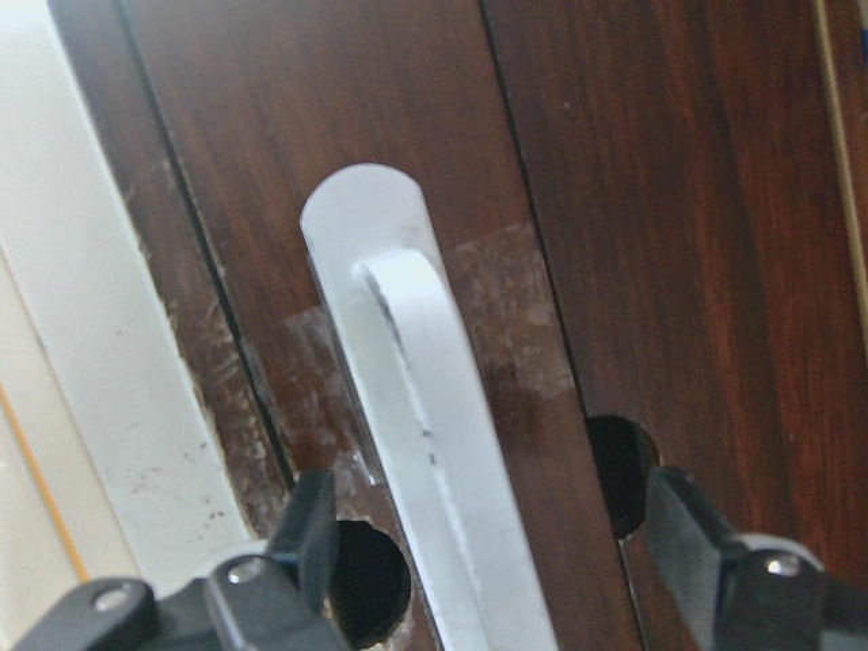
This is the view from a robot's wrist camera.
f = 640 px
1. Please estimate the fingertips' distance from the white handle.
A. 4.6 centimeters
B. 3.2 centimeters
B
